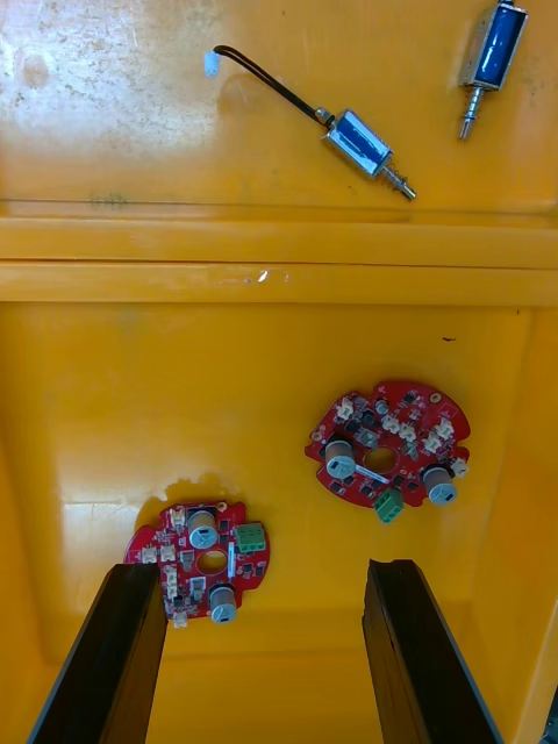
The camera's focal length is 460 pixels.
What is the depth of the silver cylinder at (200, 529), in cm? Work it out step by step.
True size ~ 1.6 cm
Endpoints: (188, 529), (216, 529)
Apparent size = 216 - 188 = 28 px
Depth = focal length * true size / apparent size = 460 * 1.6 / 28 = 26.3 cm
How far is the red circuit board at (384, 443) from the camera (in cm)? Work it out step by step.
True size ~ 8.6 cm
Endpoints: (308, 446), (458, 442)
Apparent size = sqrt((458 - 308)**2 + (446 - 442)**2) = 150 px
Depth = focal length * true size / apparent size = 460 * 8.6 / 150 = 26.4 cm
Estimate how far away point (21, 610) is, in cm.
29.1
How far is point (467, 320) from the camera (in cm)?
25.2
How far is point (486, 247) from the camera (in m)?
0.175
